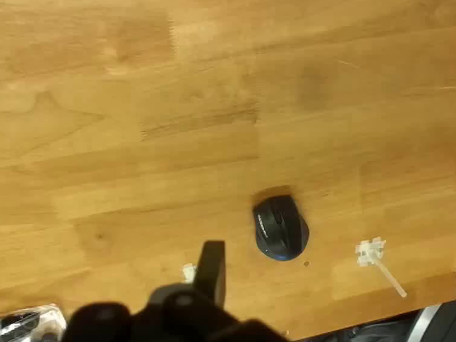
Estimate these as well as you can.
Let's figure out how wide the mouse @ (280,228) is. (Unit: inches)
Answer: about 2.7 in
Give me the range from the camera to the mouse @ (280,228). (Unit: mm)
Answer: about 567 mm
